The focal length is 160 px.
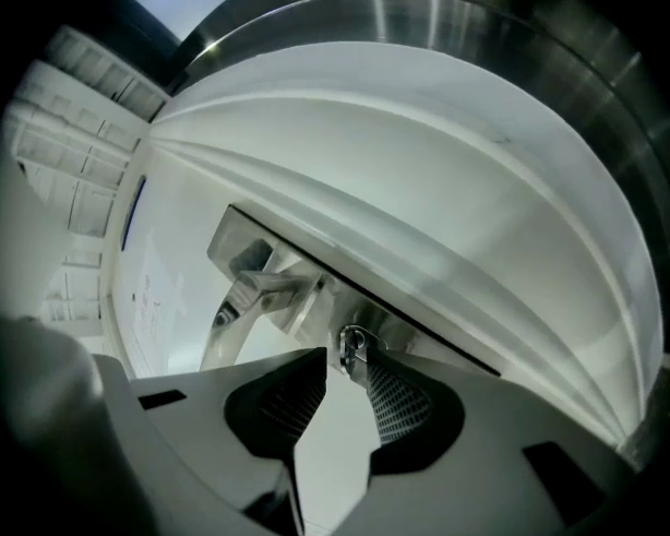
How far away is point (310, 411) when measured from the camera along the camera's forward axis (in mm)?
89

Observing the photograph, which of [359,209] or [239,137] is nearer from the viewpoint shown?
[359,209]

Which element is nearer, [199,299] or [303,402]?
[303,402]

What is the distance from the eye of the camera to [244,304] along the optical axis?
8.6cm

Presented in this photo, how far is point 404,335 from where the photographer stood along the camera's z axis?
0.113 meters

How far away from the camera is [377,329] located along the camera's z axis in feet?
0.388

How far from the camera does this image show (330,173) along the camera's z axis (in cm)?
10.4

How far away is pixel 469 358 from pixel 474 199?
11.9 cm

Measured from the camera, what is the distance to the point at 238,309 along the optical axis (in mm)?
84

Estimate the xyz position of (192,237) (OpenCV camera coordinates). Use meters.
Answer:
(-0.207, -0.044, 0.196)

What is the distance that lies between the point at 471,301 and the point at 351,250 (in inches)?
3.23

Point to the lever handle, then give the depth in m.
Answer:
(250,287), 0.089 m

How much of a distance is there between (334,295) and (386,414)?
0.090 meters

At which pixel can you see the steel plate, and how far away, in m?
(318, 310), 0.132 m

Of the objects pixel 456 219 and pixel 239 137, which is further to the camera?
pixel 239 137

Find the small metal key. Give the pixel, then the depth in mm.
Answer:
(350,345), 119 mm

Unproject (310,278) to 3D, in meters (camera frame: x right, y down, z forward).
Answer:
(-0.020, 0.009, 0.135)

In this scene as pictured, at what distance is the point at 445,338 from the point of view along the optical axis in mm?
105

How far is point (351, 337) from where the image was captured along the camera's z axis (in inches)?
4.76

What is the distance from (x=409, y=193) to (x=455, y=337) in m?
0.109
